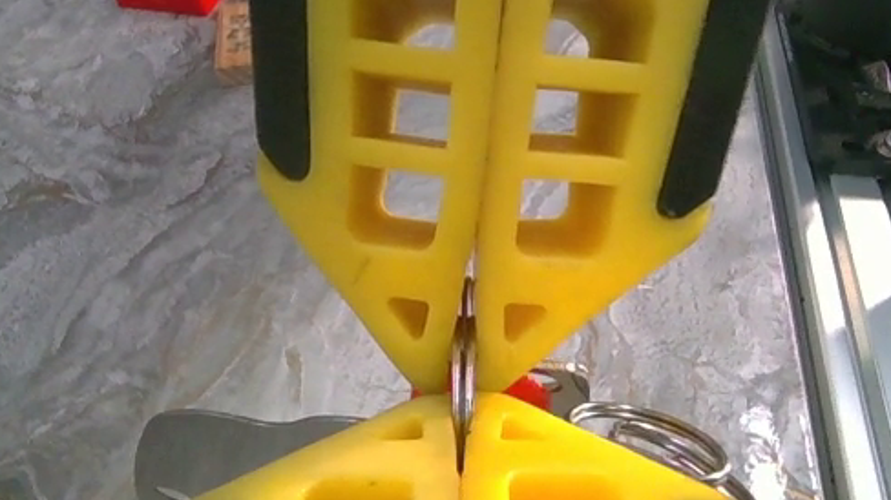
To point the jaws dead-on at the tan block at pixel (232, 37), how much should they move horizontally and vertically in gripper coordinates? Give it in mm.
127 left, 37 down
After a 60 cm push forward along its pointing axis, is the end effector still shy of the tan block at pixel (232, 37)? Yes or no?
No.
